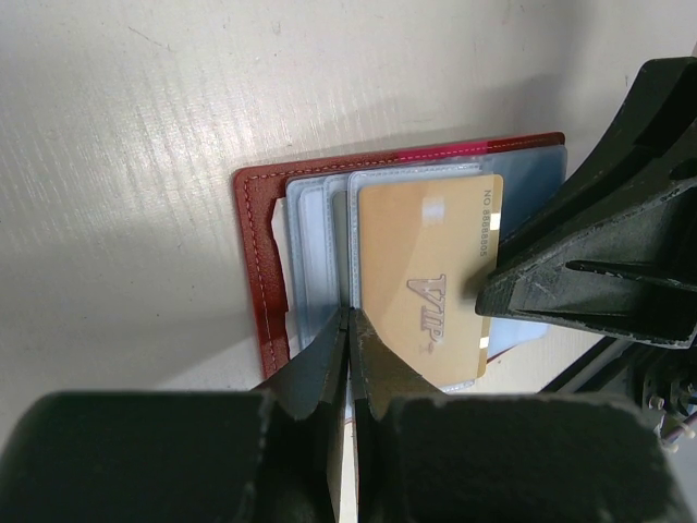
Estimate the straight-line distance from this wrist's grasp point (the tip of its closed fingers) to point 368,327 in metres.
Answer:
0.03

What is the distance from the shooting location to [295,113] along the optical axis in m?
0.14

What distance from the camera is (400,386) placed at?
0.08m

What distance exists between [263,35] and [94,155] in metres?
0.06

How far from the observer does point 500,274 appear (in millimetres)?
155

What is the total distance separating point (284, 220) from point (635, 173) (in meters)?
0.14

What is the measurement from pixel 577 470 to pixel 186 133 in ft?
0.39

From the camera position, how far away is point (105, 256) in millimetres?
112

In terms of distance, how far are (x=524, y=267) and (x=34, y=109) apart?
14.8 cm

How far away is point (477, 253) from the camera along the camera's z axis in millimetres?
158

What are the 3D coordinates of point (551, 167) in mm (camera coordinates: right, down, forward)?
(93, -47, 196)

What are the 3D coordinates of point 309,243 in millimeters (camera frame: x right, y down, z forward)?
(-13, -8, 140)

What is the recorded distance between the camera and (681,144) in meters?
0.15

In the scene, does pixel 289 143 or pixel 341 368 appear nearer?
pixel 341 368

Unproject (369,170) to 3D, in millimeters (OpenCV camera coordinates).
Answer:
(6, -32, 139)

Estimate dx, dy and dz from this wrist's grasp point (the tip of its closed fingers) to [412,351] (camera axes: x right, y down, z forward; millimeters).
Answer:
(25, 14, 12)

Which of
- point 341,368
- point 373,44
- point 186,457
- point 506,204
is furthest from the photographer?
point 506,204

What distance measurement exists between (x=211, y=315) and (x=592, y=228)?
0.13 m

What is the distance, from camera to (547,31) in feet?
0.65

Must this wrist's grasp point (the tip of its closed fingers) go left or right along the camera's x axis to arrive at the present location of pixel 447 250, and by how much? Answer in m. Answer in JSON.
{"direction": "right", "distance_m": 0.036}

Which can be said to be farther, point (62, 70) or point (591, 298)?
point (591, 298)

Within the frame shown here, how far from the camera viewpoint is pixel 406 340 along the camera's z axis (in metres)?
0.16

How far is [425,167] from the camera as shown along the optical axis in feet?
0.49

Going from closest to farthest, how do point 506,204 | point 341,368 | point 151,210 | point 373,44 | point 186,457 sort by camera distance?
1. point 186,457
2. point 341,368
3. point 151,210
4. point 373,44
5. point 506,204

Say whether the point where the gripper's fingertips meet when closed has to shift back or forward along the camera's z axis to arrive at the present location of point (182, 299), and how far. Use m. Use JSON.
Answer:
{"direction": "back", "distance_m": 0.024}

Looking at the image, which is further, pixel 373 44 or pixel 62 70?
pixel 373 44

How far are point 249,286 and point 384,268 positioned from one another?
1.80 inches
